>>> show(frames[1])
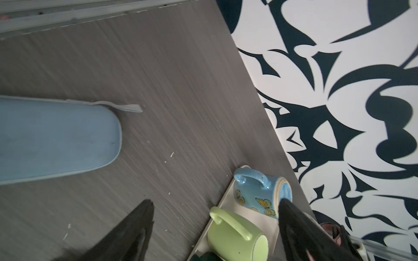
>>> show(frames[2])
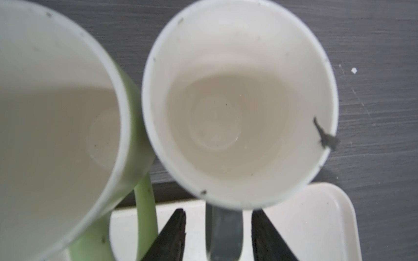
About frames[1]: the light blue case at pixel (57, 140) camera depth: 16.3 cm
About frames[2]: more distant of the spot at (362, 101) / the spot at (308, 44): the spot at (362, 101)
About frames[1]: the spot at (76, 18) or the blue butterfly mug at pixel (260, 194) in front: the spot at (76, 18)
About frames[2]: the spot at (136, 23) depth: 16.6 cm
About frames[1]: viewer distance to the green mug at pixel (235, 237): 27.3 cm
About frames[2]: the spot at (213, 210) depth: 7.6 cm
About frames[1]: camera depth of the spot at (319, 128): 52.2 cm
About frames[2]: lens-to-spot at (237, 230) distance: 7.4 cm
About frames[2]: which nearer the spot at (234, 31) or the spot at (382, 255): the spot at (234, 31)
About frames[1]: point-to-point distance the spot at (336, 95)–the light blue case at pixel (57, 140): 62.0 cm
